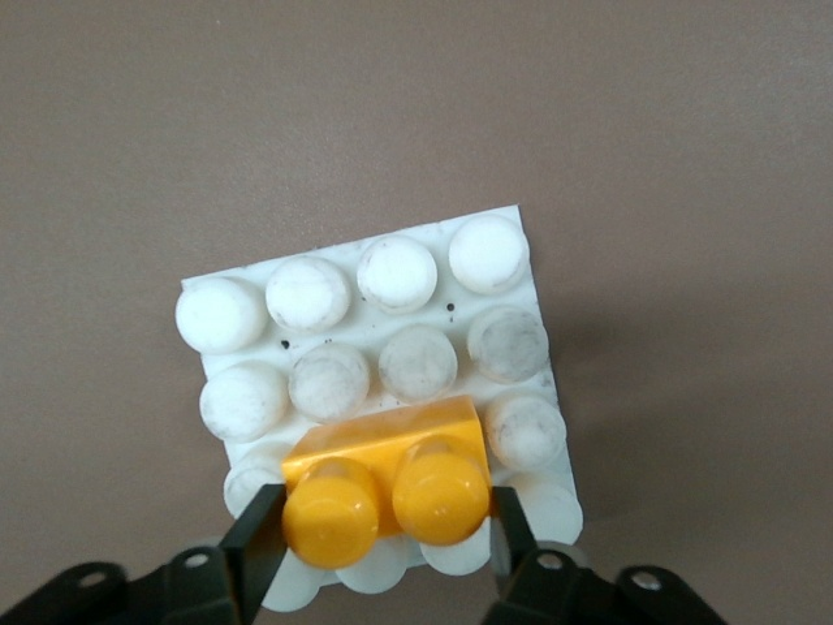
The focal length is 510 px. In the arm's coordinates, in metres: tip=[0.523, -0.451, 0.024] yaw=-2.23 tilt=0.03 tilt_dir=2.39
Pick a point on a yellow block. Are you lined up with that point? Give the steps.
Yellow block: pixel (387, 474)
Where the gripper would land: (388, 508)
Offset right in the picture ≈ 0.000 m
Offset up in the picture ≈ 0.016 m
Picture right, in the arm's axes = (cos(yaw), sin(yaw)) = (cos(-2.23), sin(-2.23)) = (-0.612, -0.790)
Picture up, in the arm's axes = (-sin(yaw), cos(yaw)) = (0.790, -0.612)
Move = offset right · picture right + offset up · picture up = 0.000 · (-0.612, -0.790) + 0.016 · (0.790, -0.612) = (0.013, -0.010) m
Goal = tip + move = (0.523, -0.451) + (0.013, -0.010) = (0.536, -0.461) m
Distance to move = √(0.013² + (-0.010)²) = 0.016 m
Lined up (within 0.02 m)? 0.016 < 0.02, so yes
